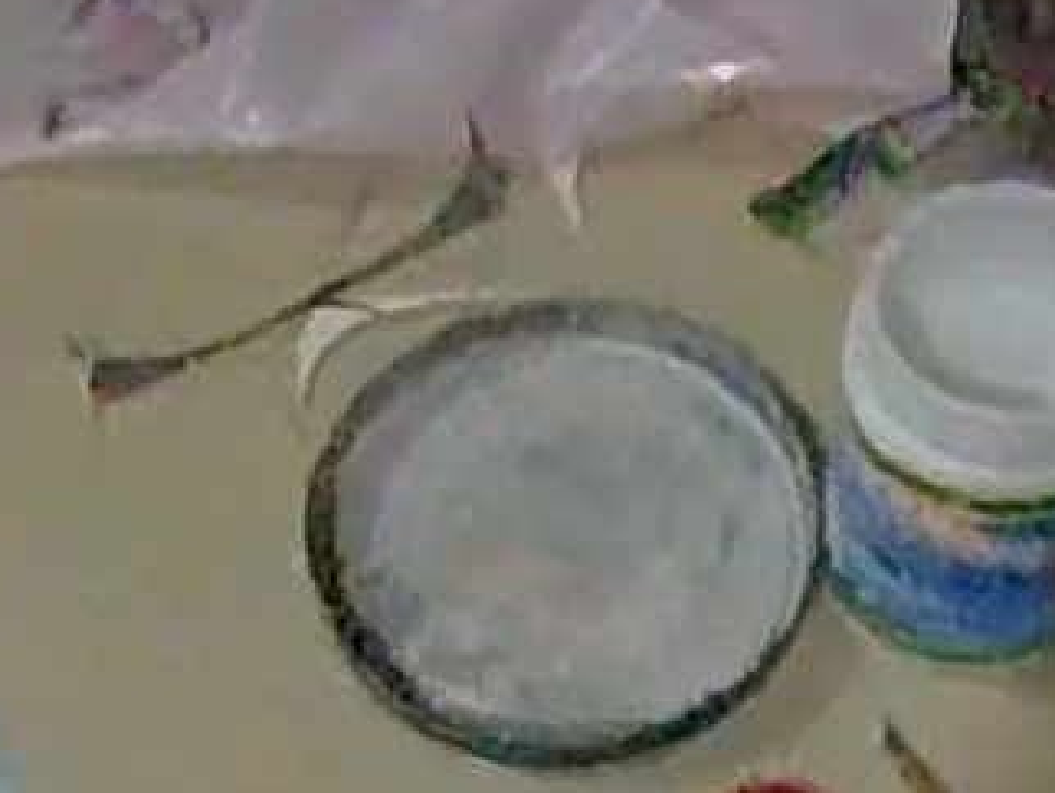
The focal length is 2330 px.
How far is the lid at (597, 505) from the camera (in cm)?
60.2
